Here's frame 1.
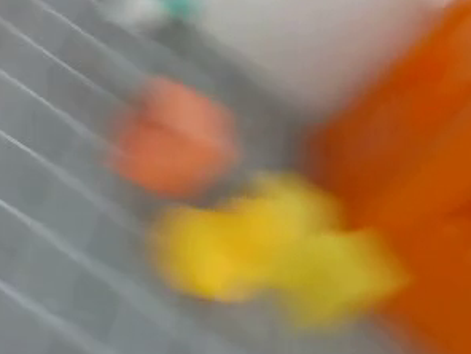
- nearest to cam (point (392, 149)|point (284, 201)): Point (284, 201)
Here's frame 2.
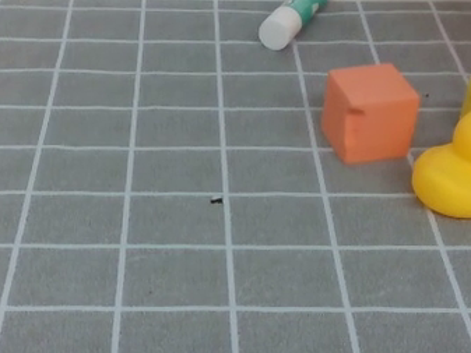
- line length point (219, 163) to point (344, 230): 8.4 cm
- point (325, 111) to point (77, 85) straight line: 15.7 cm
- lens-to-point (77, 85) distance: 53.0 cm
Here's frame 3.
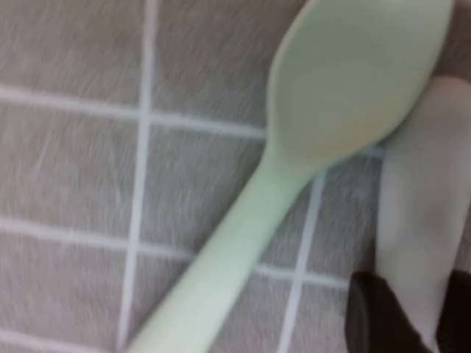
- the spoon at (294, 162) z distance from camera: 11.5 cm
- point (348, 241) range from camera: 12.7 cm
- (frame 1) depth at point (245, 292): 45.4 cm
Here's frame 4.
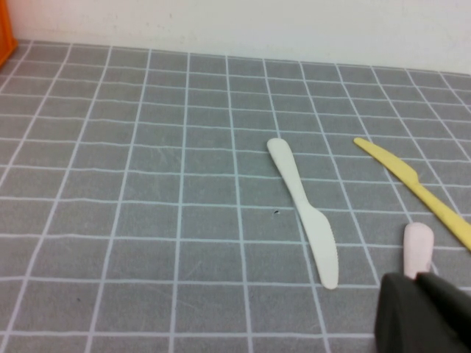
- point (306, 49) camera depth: 59.9 cm
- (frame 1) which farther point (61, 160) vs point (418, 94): Point (418, 94)
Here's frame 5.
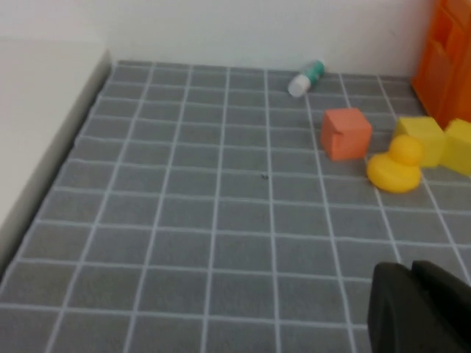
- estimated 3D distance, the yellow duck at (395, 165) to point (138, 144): 26.5 cm
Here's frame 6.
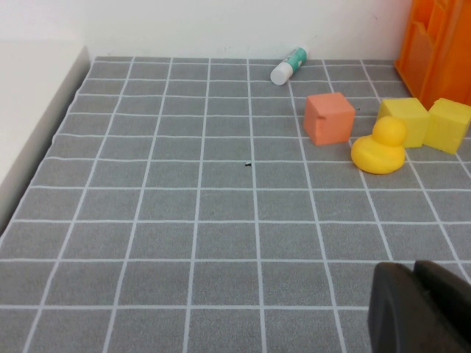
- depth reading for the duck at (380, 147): 41.7 cm
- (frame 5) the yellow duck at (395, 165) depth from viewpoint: 42.5 cm
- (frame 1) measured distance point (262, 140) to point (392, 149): 9.4 cm
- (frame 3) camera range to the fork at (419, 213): 11.3 cm
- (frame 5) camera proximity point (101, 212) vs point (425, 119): Point (101, 212)
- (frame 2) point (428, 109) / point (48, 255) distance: 25.0 cm
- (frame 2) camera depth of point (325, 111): 48.9 cm
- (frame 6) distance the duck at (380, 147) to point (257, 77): 22.3 cm
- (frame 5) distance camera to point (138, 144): 48.5 cm
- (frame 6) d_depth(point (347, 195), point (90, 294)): 8.2 cm
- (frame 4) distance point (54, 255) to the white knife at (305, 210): 20.2 cm
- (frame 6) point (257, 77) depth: 58.3 cm
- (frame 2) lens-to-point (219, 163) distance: 46.6 cm
